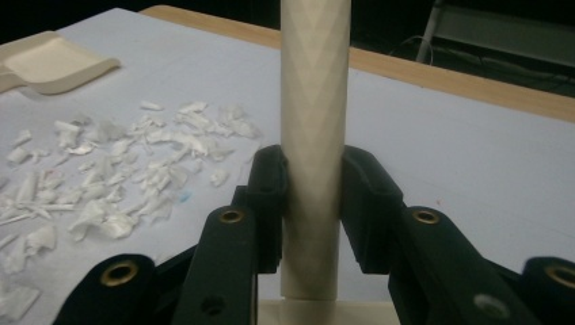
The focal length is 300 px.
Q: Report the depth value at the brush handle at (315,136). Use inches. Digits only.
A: 3.5
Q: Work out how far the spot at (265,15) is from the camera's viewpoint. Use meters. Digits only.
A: 1.482
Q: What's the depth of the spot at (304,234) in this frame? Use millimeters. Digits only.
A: 94
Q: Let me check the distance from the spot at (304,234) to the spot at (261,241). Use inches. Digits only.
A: 0.8
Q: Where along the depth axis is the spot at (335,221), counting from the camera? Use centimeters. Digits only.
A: 9.6
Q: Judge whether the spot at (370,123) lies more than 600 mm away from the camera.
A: no
